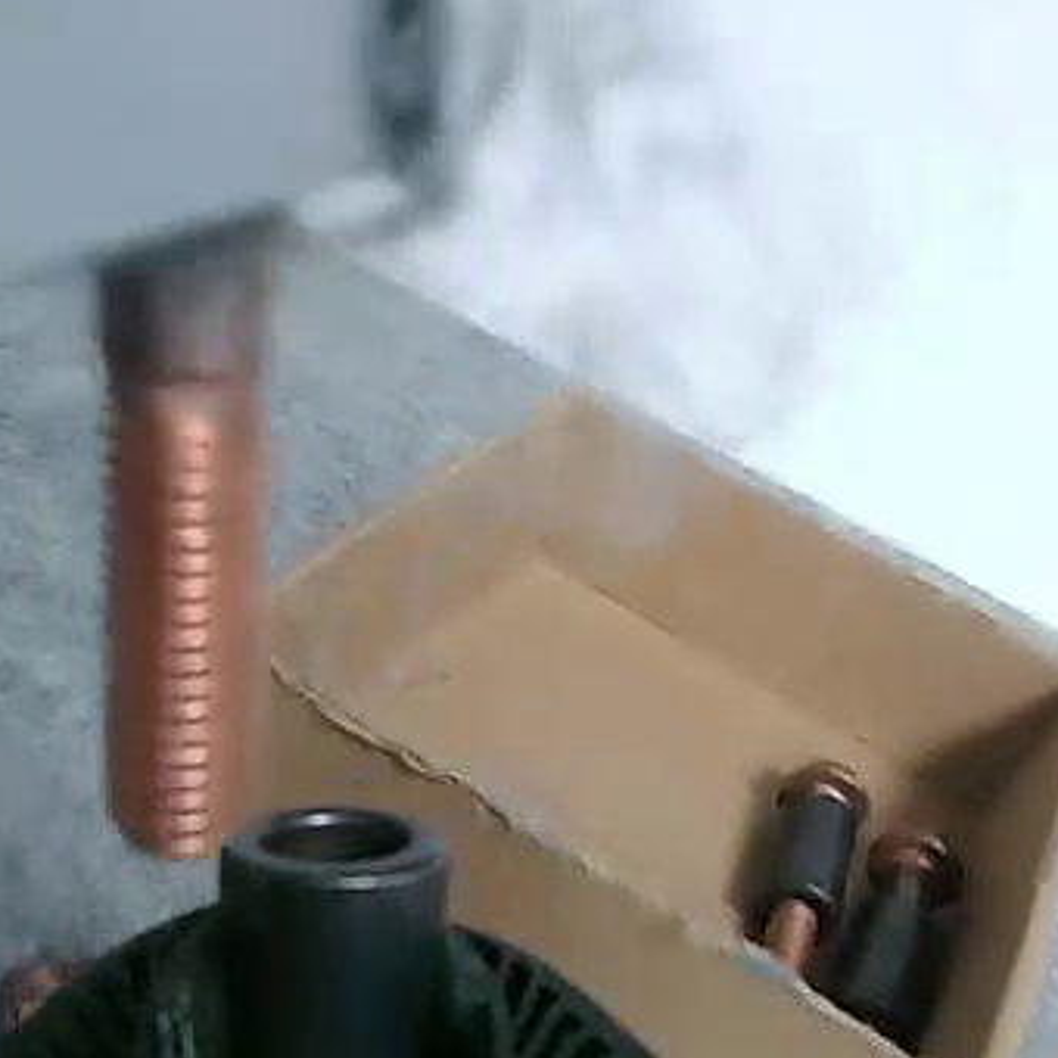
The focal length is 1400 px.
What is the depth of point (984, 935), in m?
0.275
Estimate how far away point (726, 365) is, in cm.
47.1
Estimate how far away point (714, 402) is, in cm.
48.0
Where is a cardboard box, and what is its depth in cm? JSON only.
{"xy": [574, 655], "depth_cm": 36.1}
